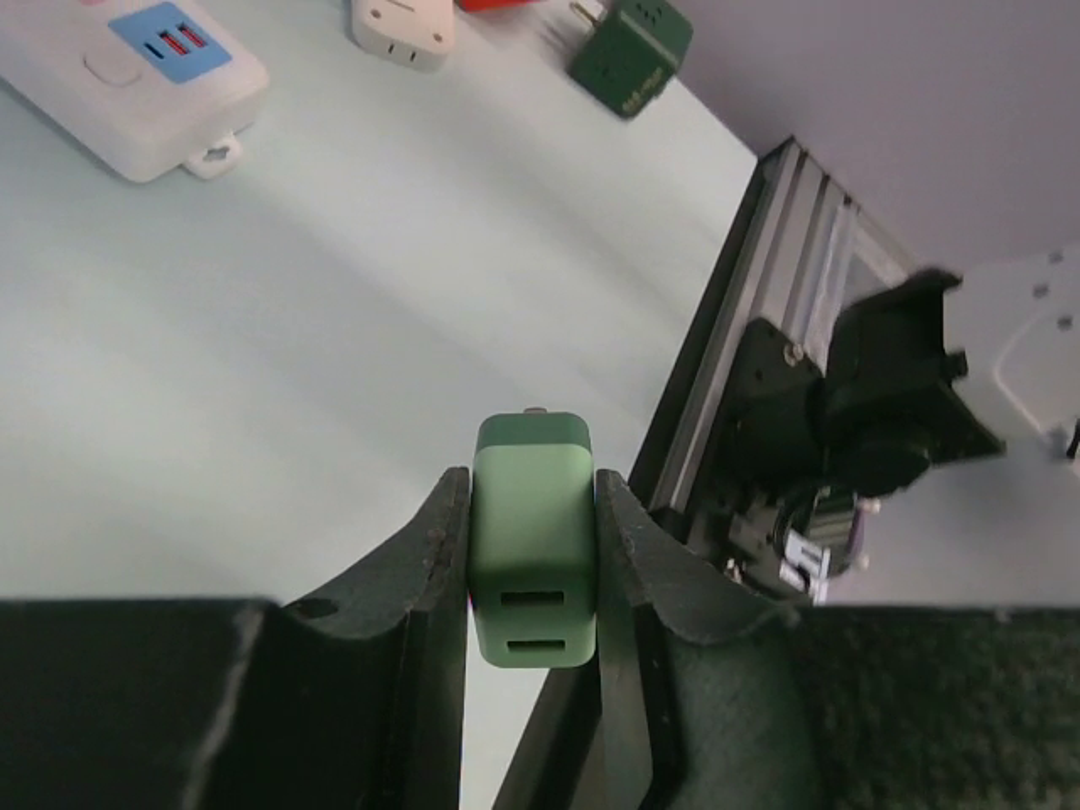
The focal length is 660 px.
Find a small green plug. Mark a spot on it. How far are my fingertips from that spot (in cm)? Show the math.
Where the fingertips would meet: pixel (537, 488), depth ≈ 14.9 cm
Small green plug: pixel (534, 566), depth ≈ 12.2 cm
Ahead = object depth - fingertip depth = 12.2 - 14.9 = -2.7 cm
Right of the fingertips ≈ 0.0 cm
Down from the fingertips ≈ 1.1 cm
Total distance = sqrt(ahead^2 + right^2 + down^2) = sqrt((-2.7)^2 + 0.0^2 + 1.1^2) = 2.9 cm
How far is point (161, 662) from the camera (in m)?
0.033
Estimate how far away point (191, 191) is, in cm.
29.0
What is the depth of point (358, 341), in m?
0.308
